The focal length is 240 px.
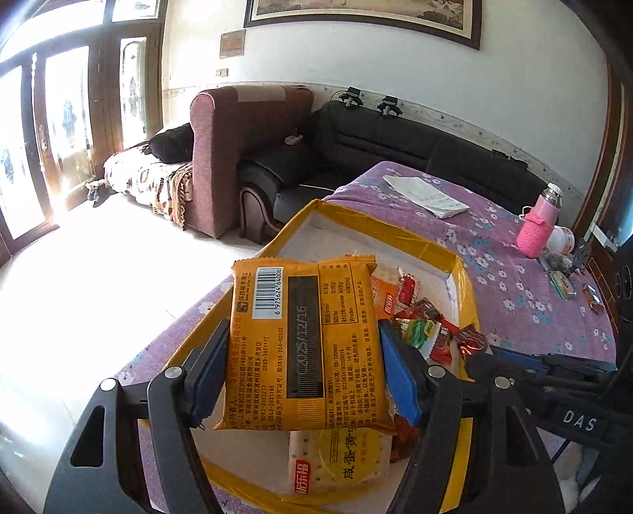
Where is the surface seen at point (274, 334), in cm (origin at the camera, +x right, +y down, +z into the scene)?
(-1.3, 3.2, 10.1)

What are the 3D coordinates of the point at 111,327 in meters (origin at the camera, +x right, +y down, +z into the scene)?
(-0.950, 0.336, 0.891)

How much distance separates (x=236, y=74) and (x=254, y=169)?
4.455 feet

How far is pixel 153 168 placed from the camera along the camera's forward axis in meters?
1.391

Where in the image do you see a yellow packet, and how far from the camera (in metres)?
(305, 344), 0.098 metres

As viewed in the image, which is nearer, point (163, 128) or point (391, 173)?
point (391, 173)

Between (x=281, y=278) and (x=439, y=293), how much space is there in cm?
24.4

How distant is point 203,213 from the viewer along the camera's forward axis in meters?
1.349

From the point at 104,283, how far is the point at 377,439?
5.082 feet

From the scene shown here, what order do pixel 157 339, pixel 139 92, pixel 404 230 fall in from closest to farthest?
1. pixel 157 339
2. pixel 404 230
3. pixel 139 92

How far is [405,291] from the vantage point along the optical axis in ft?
0.823

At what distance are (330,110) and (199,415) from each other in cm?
169.6

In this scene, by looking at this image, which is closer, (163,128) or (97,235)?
(97,235)

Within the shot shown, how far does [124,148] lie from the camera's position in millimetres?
2031

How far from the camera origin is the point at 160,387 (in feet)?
0.202

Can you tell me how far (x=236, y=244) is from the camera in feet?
4.781

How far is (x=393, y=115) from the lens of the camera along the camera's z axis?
133.8 cm

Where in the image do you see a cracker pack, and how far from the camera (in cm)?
[336,463], 10.9 cm

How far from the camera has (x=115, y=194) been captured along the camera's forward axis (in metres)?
1.844

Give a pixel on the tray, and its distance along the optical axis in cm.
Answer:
(461, 277), 25.5 cm
